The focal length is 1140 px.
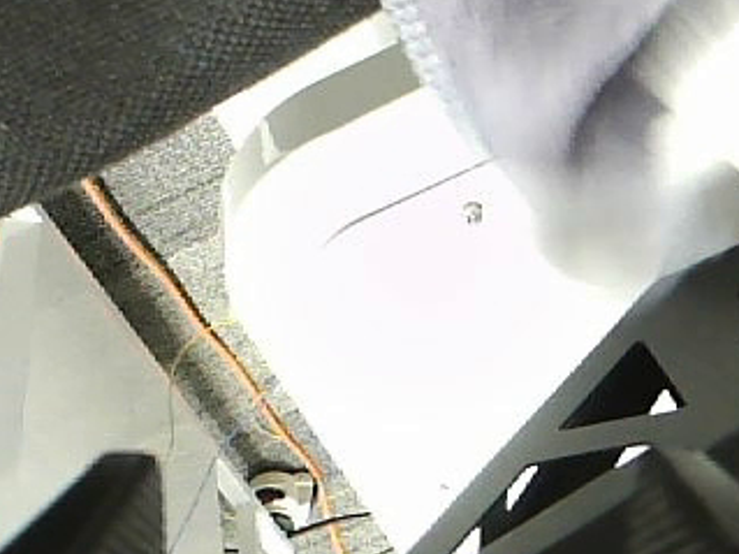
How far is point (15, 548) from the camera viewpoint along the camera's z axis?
0.313 ft

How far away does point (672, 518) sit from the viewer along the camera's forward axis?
0.355ft

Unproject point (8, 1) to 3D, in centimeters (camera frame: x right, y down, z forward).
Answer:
(-5.2, -4.0, 16.6)

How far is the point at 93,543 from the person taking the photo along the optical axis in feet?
0.320

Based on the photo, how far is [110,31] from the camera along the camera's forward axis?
0.171 m

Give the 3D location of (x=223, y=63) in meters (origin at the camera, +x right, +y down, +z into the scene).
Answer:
(-0.023, -0.034, 0.180)

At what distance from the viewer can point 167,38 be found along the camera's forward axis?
17.4cm

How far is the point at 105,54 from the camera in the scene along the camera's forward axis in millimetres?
173

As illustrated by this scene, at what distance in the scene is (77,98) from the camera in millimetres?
177

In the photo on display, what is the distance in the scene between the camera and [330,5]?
177 mm

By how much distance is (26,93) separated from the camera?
0.575ft

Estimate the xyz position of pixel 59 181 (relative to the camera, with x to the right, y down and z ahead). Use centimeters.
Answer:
(-5.0, -1.6, 18.7)
